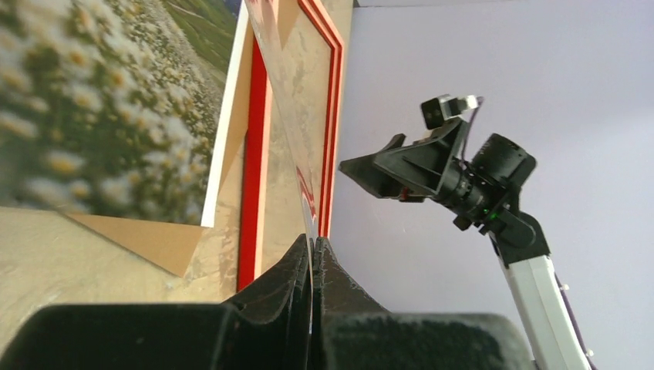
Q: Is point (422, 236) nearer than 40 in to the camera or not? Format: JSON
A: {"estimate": true}
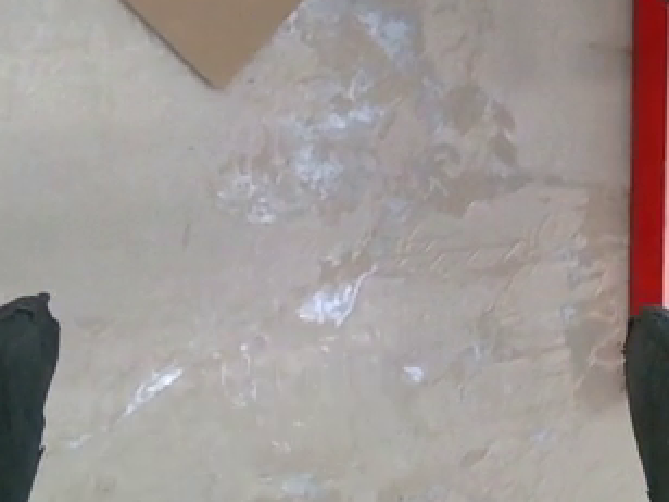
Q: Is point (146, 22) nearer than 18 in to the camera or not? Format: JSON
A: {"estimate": true}
